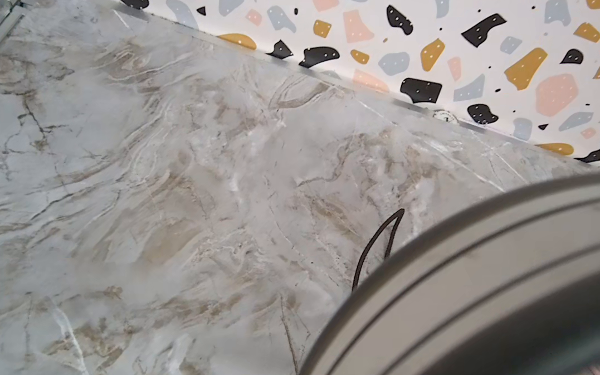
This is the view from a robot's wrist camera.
Operator: does the spot at x=69, y=126 sit closer to the lens than the spot at x=554, y=64 does
True or false?
Robot: True.
Operator: does the spot at x=489, y=57 sit further than 33 centimetres away from the lens
True or false?
Robot: True.
Operator: Estimate how far from the lens the spot at x=48, y=303 is. [cm] Roughly is fine. Say it as you would aloud.
Robot: Twenty-eight centimetres.
Operator: camera to the spot at x=177, y=285 distance pls
[cm] Roughly is fine. Say it as you would aloud.
Robot: Thirty-one centimetres.
